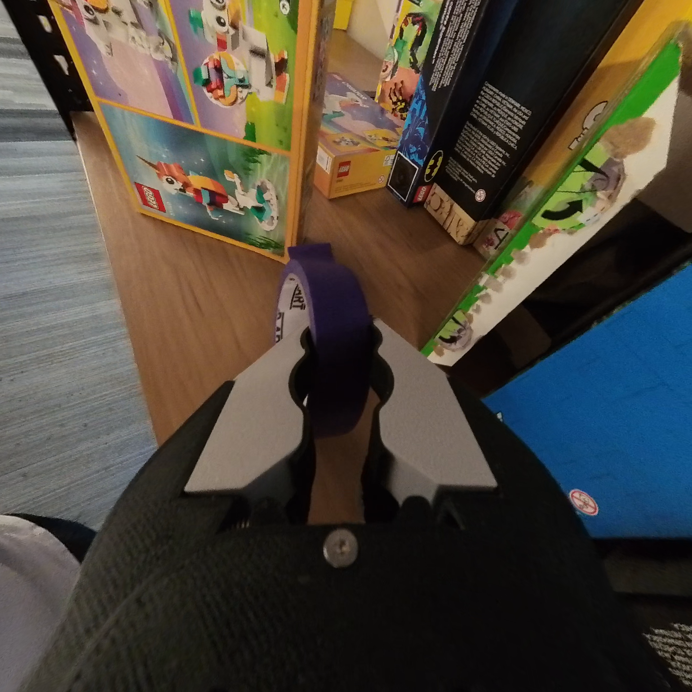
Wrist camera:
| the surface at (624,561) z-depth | 11.8 cm |
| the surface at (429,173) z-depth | 31.8 cm |
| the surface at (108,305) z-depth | 148.4 cm |
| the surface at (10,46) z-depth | 260.0 cm |
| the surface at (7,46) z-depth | 258.5 cm |
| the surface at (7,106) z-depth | 214.5 cm |
